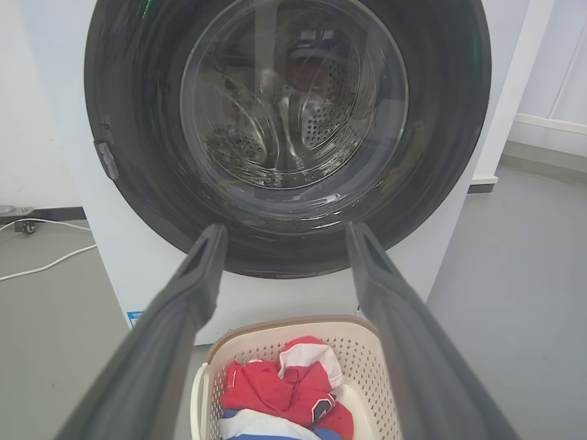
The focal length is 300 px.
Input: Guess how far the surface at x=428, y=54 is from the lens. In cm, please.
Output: 34.9 centimetres
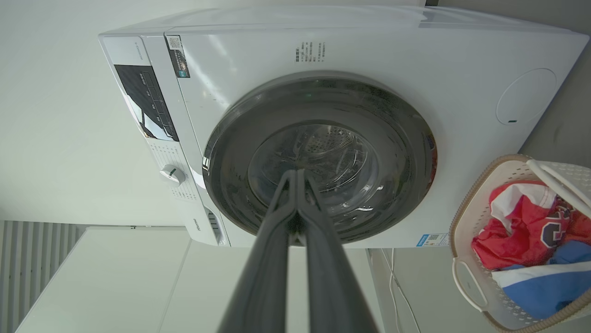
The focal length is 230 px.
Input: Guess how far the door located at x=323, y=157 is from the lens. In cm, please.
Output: 53.7 centimetres
